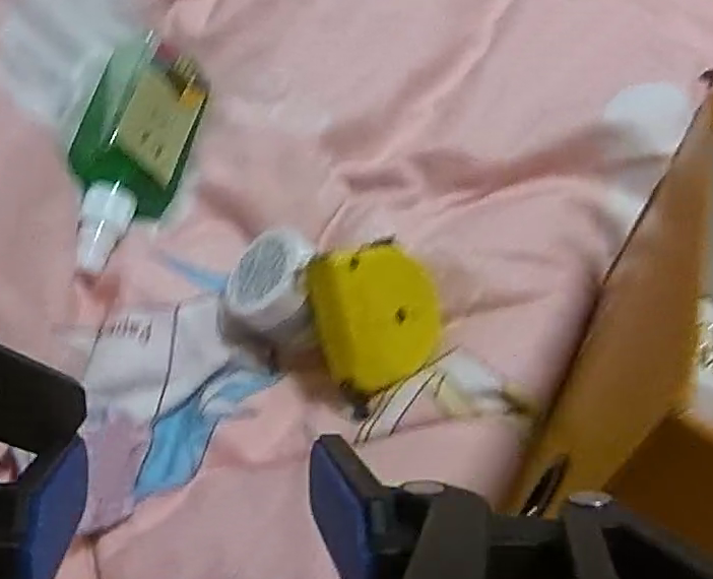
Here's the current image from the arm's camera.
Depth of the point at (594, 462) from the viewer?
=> 16.2 centimetres from the camera.
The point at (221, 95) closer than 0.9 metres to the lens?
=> yep
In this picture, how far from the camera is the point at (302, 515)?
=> Roughly 23.5 centimetres.
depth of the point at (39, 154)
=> About 27.5 centimetres from the camera.
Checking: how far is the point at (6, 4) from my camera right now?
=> The depth is 28.0 centimetres.
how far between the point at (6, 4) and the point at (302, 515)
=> Roughly 23.6 centimetres.
